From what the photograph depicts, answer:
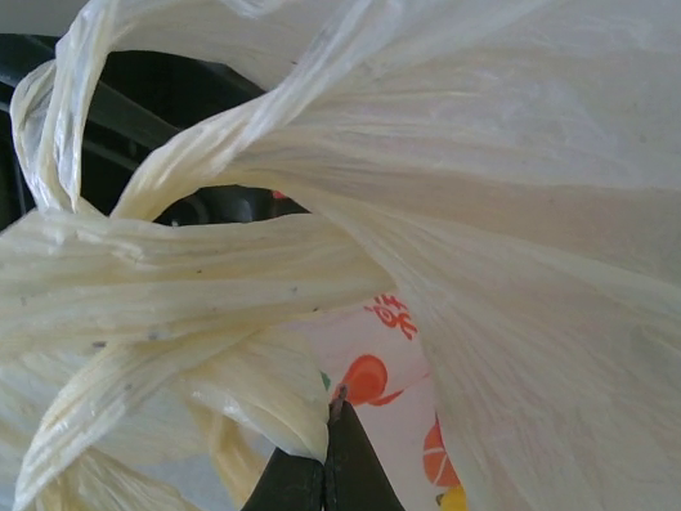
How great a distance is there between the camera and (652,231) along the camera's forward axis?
0.496 ft

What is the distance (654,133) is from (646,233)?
0.029m

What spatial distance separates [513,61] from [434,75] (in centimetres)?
2.4

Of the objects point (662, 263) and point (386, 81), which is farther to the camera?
point (662, 263)

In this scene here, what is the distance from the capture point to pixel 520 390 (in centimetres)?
14.4

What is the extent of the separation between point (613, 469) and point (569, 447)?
1.5cm

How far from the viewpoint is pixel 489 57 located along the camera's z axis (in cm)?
13.7

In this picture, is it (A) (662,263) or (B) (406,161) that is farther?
(A) (662,263)

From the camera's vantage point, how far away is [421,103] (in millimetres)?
134

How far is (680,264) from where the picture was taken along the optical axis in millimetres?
153

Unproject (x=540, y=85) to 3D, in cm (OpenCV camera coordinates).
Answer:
(5.5, -4.7, 14.3)

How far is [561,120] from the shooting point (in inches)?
5.69

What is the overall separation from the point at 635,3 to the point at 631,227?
2.43 inches

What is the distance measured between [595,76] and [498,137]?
0.034m

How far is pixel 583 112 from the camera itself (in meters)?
0.146

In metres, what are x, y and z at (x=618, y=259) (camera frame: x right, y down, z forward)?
(0.081, 0.001, 0.151)

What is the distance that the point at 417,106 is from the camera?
13.3cm

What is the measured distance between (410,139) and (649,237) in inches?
3.12

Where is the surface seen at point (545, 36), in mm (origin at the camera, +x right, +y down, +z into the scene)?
(56, -60, 140)

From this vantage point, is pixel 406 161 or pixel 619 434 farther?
pixel 619 434

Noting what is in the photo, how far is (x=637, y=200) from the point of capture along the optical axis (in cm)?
15.0
